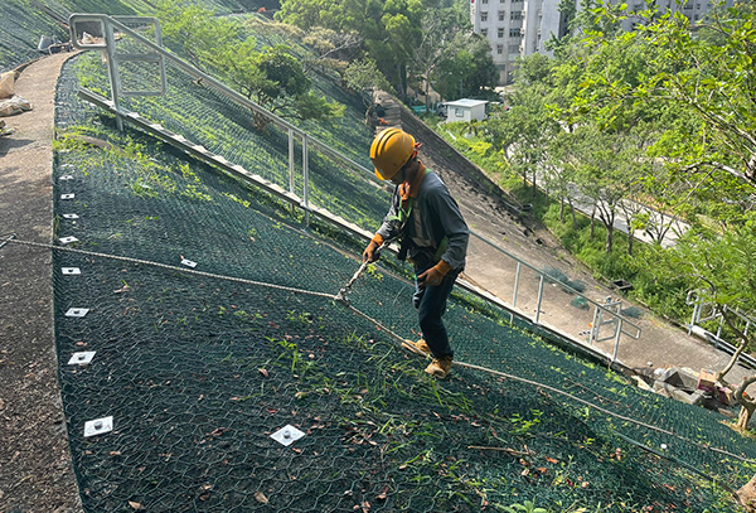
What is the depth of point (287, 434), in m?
2.869
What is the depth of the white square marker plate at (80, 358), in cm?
313.7
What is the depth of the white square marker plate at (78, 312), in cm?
355.7
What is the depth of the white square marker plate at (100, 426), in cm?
268.9
